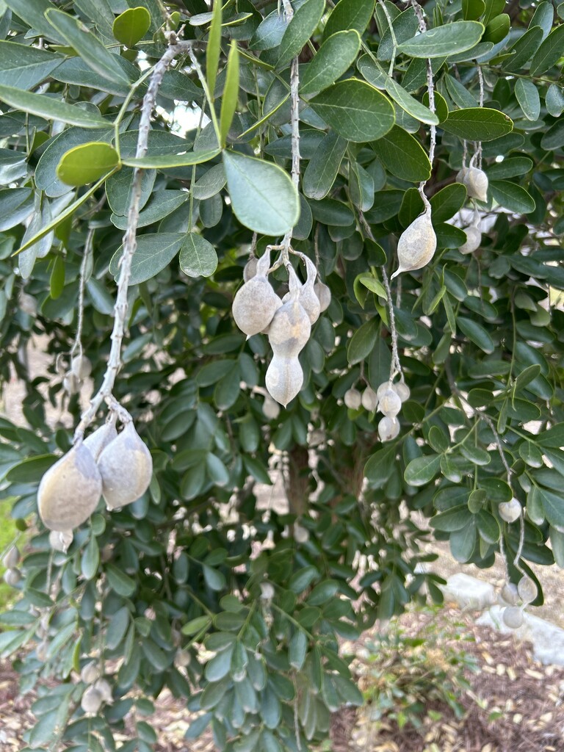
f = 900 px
How long is the green leaf at <229, 92> at its longest point?
Answer:
Maybe 1.4 inches.
What's the overall length of the thin twig at <128, 250>?
Answer:
Looks like 5.4 inches.
Give me the width of the cluster of seed pods at <280, 320>, please.
Answer:
Somewhere near 1.4 inches.
What length does the cluster of seed pods at <280, 320> have?
Answer:
My estimate is 2.4 inches.
How wide is the hanging seed pod at <69, 490> where the fingers would close on it?
Answer:
About 0.8 inches.
I need to know which of the green leaf at <229, 92> and the cluster of seed pods at <280, 320> is farther from the camera.
Answer:
The cluster of seed pods is the more distant one.
